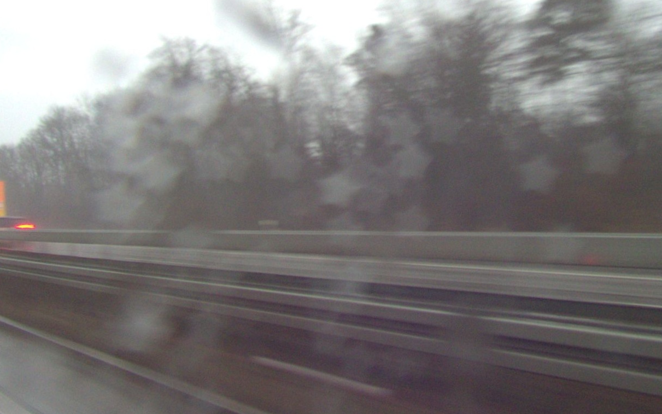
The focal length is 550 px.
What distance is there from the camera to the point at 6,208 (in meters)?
70.3

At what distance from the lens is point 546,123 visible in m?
34.2

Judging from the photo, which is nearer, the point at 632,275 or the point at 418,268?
the point at 632,275

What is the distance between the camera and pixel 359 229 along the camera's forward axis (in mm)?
4778

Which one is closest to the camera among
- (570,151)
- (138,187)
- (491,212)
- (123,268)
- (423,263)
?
(491,212)

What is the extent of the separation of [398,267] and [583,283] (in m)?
1.39

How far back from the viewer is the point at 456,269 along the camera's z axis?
3.81 m

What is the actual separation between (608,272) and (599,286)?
15 centimetres

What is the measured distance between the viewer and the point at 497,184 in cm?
354

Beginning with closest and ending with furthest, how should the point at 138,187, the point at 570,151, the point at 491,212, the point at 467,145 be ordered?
the point at 491,212
the point at 570,151
the point at 467,145
the point at 138,187

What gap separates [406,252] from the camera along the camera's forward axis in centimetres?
418

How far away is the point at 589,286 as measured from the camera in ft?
10.9

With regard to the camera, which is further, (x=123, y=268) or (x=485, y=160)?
(x=485, y=160)

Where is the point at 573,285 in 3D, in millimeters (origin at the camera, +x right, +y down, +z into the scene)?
(1586, 502, 3445)

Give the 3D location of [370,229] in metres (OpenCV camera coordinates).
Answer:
(0.35, 0.19, 4.68)

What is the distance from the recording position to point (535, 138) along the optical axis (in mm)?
36352

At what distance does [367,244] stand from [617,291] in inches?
75.1

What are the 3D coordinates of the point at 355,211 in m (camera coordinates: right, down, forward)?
(0.21, 0.04, 4.52)

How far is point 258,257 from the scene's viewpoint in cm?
537

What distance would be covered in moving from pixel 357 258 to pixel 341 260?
255 mm

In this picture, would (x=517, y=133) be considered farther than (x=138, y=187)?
No

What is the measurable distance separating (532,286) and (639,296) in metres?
0.65

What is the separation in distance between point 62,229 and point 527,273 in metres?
8.82
